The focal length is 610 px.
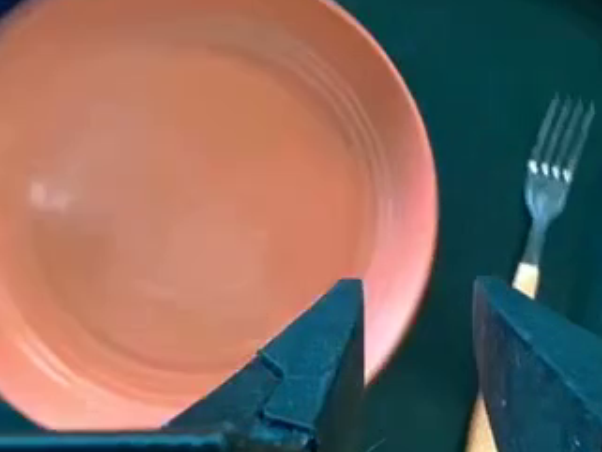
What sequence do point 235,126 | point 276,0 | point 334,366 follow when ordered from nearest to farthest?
point 334,366 < point 276,0 < point 235,126

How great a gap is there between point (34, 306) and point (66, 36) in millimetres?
140

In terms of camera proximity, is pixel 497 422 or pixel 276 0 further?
pixel 276 0

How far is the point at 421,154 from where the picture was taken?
29.4cm

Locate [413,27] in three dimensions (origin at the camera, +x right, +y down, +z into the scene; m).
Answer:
(0.063, -0.111, 0.330)

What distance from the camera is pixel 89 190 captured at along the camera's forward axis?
0.339 meters

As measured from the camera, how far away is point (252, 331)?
1.086 ft

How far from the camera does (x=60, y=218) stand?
0.339 metres

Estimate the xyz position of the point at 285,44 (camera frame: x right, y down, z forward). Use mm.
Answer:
(-7, -96, 317)

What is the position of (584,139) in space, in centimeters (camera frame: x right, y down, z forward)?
(15.9, -4.8, 32.3)

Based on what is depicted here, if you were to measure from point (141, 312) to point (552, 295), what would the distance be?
223 millimetres

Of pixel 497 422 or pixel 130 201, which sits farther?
pixel 130 201

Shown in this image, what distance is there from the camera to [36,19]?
31.3 cm

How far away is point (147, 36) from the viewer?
32.8 centimetres

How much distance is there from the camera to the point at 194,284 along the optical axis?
335 mm

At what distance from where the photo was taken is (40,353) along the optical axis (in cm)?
32.4

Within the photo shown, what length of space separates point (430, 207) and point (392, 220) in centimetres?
2.6

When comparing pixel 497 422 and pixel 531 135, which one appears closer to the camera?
pixel 497 422

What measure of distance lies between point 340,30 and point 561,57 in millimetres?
129

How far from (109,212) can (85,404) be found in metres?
0.098

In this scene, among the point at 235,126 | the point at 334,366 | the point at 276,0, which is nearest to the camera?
the point at 334,366

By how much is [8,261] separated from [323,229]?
163 mm

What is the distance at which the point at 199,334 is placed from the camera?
334 mm
